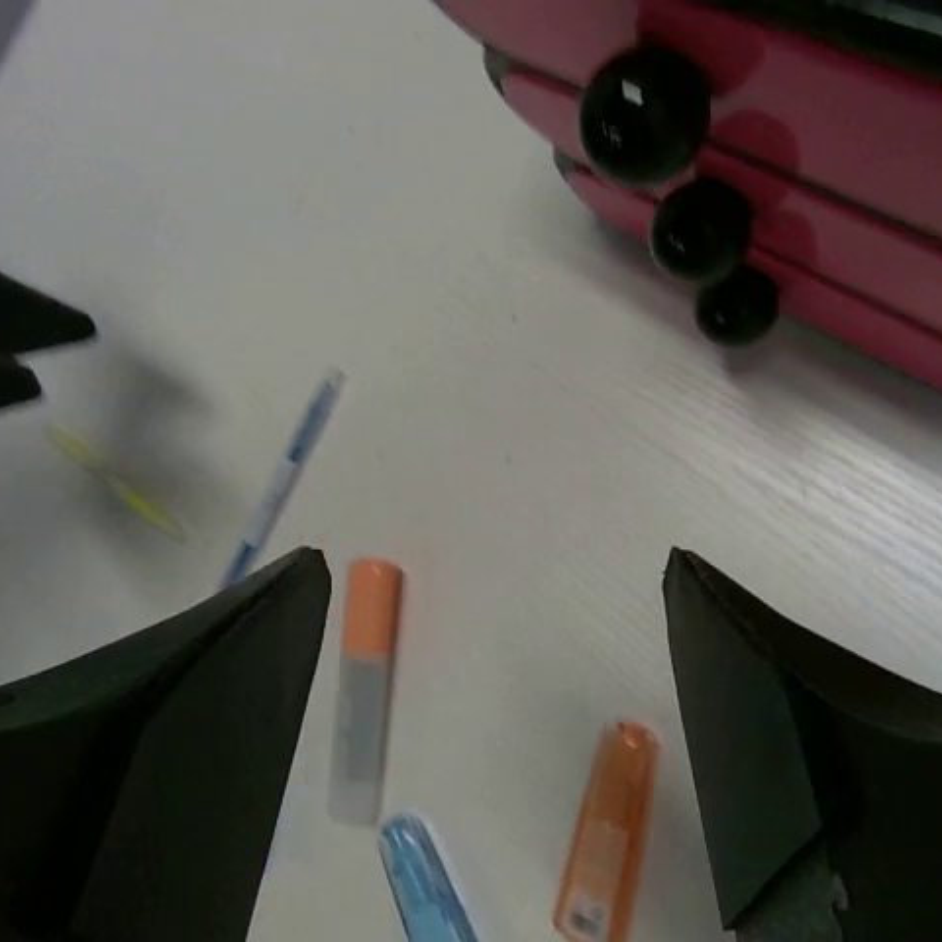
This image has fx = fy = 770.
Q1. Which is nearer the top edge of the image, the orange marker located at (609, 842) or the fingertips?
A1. The fingertips.

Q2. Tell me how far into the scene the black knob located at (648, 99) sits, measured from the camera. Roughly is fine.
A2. 7 inches.

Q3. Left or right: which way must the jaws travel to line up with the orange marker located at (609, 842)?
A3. Right.

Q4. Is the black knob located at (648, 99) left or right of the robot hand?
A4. Right.

